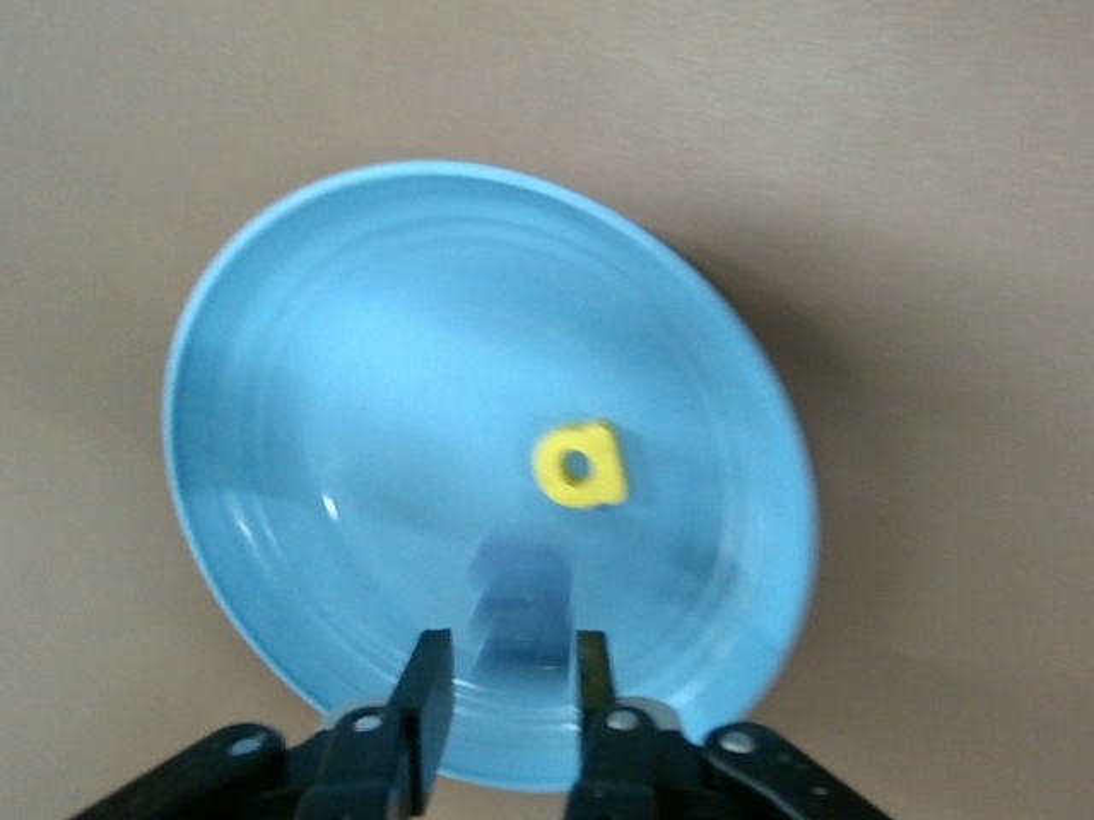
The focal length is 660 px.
Is the width of the yellow letter under 4 centimetres? Answer yes or no.
Yes.

The yellow letter is fixed in place; which horizontal direction should the blue plate at pixel (x=404, y=323) be shifted to reach it?
Right.

